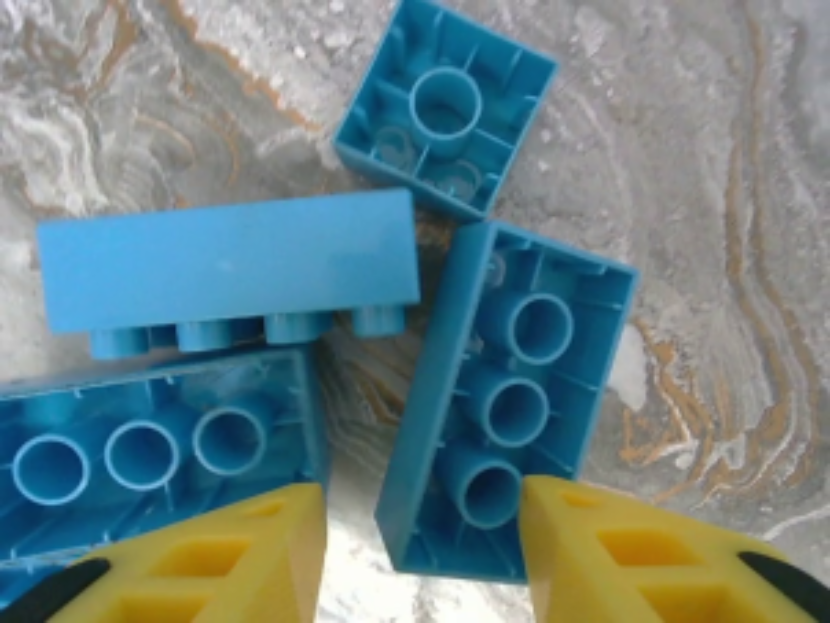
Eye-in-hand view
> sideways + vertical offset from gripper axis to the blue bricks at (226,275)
Left 33 mm / up 41 mm
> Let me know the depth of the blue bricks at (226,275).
Around 85 mm
